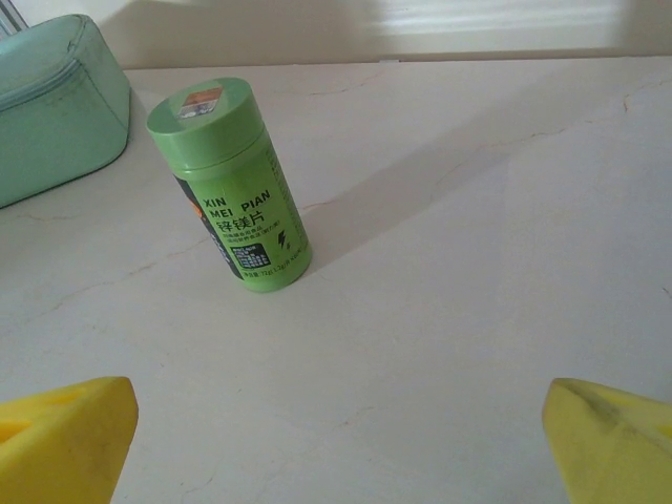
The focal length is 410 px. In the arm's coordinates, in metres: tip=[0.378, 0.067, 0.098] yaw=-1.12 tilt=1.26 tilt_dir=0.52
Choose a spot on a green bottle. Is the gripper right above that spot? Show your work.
Green bottle: at (236, 189)
Spot straight below the gripper: (386, 502)
Error right in the picture ~ -0.051 m
Error up in the picture ~ 0.112 m
Picture right, in the arm's axes = (cos(yaw), sin(yaw)) = (cos(-1.12), sin(-1.12)) = (0.436, -0.900)
Picture up, in the arm's axes = (-sin(yaw), cos(yaw)) = (0.900, 0.436)
Move = error right * picture right + error up * picture up = -0.051 * (0.436, -0.900) + 0.112 * (0.900, 0.436) = (0.079, 0.095) m
New position = tip + move = (0.378, 0.067) + (0.079, 0.095) = (0.457, 0.162) m
Distance to move = sqrt(0.079**2 + 0.095**2) = 0.124 m
Lined up (within 0.02 m)? 0.124 >= 0.02, so no
